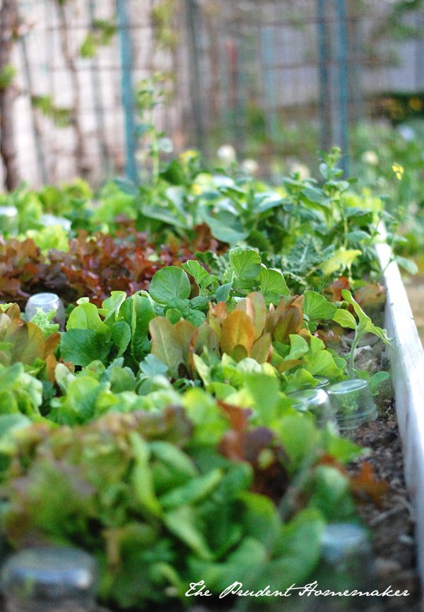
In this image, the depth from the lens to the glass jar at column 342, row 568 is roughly 39.3 inches.
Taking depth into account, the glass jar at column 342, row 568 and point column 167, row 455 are 8.8 inches apart.
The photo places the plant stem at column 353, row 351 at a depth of 54.1 inches.
